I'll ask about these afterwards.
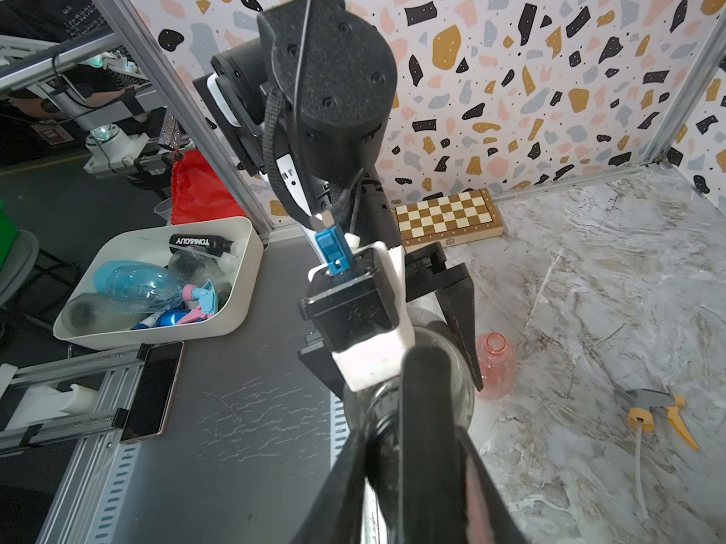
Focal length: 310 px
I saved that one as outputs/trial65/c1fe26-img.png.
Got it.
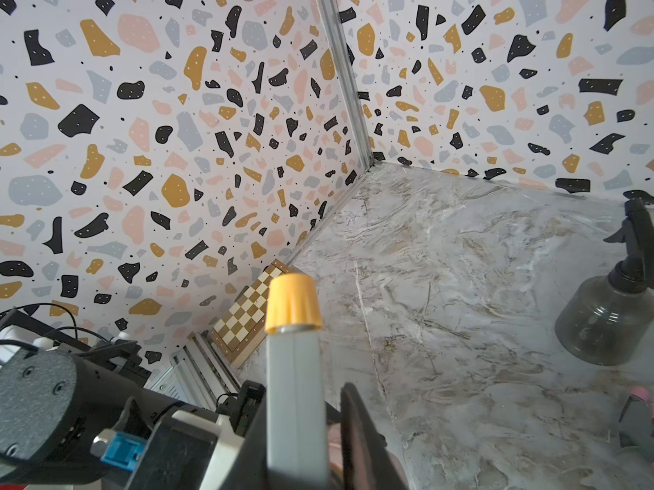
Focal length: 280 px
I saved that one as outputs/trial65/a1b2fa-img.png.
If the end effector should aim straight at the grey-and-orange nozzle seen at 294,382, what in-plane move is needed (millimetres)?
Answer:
left: 5, up: 29
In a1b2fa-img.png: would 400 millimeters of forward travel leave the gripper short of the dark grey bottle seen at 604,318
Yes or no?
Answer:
no
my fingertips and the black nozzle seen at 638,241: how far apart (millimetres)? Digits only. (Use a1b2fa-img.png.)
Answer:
404
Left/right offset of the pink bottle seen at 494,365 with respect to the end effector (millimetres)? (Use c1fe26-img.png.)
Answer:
right: 118
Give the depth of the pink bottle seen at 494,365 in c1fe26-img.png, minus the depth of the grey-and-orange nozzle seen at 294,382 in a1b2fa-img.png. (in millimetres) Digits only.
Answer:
359
